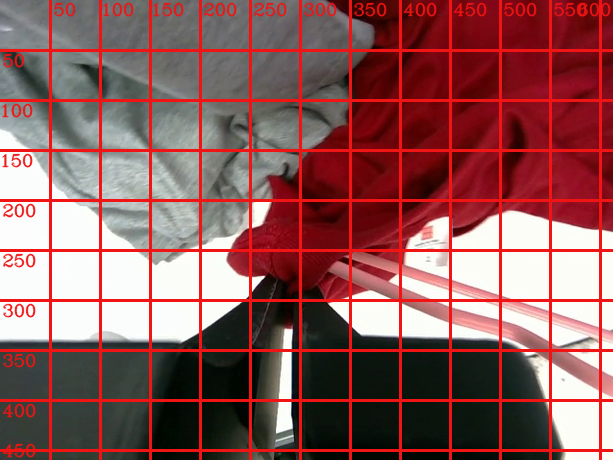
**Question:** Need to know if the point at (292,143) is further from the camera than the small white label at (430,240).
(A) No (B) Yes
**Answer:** B

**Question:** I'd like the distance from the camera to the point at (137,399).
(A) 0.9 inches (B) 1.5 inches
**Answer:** B

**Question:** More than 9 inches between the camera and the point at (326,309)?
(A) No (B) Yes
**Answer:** A

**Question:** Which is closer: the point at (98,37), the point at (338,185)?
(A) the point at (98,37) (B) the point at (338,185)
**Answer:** A

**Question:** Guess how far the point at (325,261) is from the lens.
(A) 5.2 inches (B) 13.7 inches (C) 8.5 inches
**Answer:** A

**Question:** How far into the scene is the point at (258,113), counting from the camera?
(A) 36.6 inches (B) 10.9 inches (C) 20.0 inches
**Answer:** B

